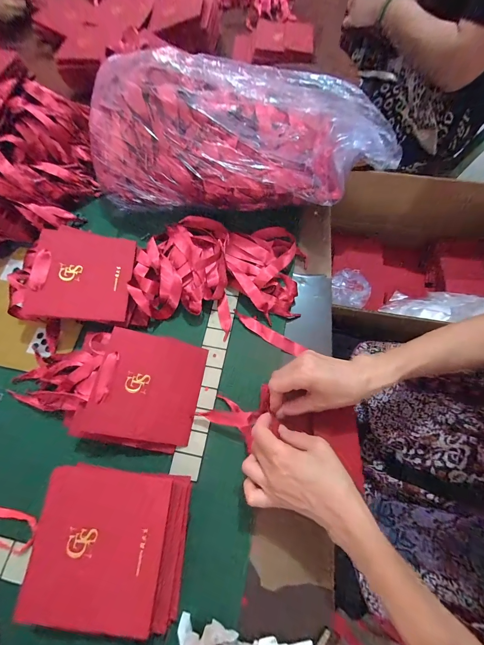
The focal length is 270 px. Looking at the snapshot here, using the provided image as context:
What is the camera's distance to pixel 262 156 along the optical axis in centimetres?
37.4

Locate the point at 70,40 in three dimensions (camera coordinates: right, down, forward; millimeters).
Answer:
(-405, -667, 630)

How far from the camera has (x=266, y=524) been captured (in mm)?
345

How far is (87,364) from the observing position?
0.38m

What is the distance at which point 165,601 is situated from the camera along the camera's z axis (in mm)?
287

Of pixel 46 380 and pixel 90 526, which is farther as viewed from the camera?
pixel 46 380

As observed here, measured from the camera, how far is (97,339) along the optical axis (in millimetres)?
383

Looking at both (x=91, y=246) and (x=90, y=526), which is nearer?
(x=90, y=526)

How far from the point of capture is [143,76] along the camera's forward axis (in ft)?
1.18

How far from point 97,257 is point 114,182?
14.0cm

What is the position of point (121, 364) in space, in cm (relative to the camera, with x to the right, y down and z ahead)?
(-16.6, 5.8, 36.8)

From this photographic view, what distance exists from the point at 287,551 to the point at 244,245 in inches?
17.23

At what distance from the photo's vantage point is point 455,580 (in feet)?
1.09

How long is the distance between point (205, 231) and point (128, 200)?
0.484 feet

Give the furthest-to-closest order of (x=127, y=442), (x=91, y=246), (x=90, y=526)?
(x=91, y=246) → (x=127, y=442) → (x=90, y=526)

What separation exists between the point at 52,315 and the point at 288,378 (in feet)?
1.13

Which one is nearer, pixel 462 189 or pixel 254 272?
pixel 254 272

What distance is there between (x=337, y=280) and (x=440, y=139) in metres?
0.44

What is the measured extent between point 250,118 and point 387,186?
0.44 metres

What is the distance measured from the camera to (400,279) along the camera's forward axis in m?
0.81

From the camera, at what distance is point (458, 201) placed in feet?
2.20

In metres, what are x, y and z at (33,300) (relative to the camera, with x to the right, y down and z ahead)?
(-0.299, -0.031, 0.382)

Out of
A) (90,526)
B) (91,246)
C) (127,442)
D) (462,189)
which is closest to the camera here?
(90,526)
